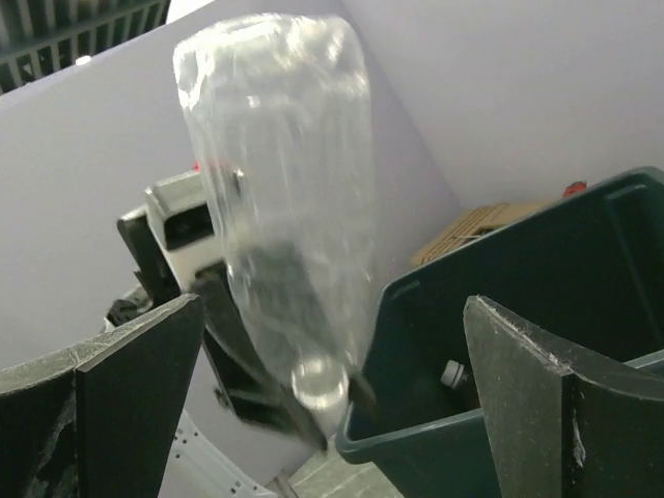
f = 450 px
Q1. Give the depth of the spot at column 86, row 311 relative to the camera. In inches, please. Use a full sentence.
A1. Along the camera's viewing axis, the spot at column 86, row 311 is 32.9 in out.

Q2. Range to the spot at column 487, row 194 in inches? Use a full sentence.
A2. The distance between the lens and the spot at column 487, row 194 is 40.6 in.

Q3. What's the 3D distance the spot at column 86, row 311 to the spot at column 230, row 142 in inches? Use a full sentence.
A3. The segment joining the spot at column 86, row 311 and the spot at column 230, row 142 has a length of 31.3 in.

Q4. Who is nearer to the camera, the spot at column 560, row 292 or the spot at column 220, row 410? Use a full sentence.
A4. Of the spot at column 560, row 292 and the spot at column 220, row 410, the lower depth value goes to the spot at column 560, row 292.

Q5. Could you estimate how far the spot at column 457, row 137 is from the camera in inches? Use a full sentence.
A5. The spot at column 457, row 137 sits 39.3 in from the camera.

